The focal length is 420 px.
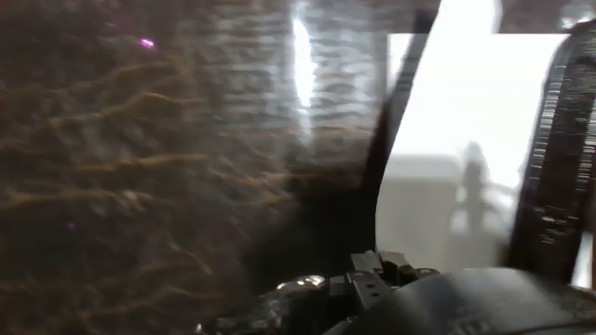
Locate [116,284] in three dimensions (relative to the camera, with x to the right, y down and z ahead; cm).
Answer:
(-14.4, 8.8, 32.7)

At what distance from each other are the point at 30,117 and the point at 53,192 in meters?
0.057

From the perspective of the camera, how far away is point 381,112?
1.011 feet

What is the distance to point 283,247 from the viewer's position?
1.053 feet

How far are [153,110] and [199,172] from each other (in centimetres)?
5.7

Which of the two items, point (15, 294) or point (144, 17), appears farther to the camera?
point (15, 294)

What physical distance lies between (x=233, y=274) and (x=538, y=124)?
0.248 m

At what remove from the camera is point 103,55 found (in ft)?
1.006

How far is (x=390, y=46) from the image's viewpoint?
0.303 metres

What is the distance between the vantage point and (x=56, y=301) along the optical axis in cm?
32.9

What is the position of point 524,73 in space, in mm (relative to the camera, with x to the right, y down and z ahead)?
(154, -68, 297)

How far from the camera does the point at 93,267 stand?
0.325 m

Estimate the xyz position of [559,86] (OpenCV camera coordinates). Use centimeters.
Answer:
(17.5, -5.8, 29.0)

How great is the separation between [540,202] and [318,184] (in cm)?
15.8

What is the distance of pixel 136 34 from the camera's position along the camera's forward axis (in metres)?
0.305

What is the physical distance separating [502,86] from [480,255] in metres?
0.123

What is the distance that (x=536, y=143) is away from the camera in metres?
0.298

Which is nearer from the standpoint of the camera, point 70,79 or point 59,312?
point 70,79

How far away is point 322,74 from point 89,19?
0.172 meters

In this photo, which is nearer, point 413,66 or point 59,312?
point 413,66

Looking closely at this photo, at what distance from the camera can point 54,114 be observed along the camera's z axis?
0.312 meters
